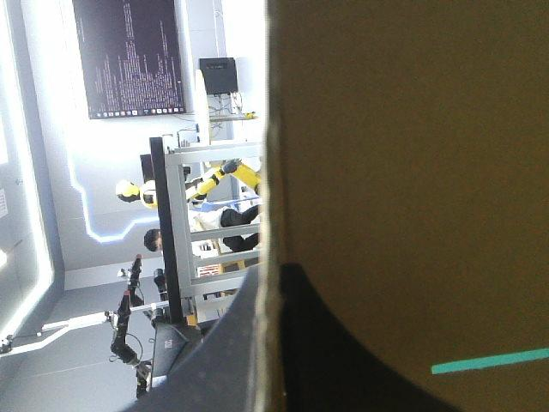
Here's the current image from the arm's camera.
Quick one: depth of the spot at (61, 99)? ~5.01m
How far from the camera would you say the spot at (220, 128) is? ~4.60m
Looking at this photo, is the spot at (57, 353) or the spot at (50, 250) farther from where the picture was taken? The spot at (50, 250)
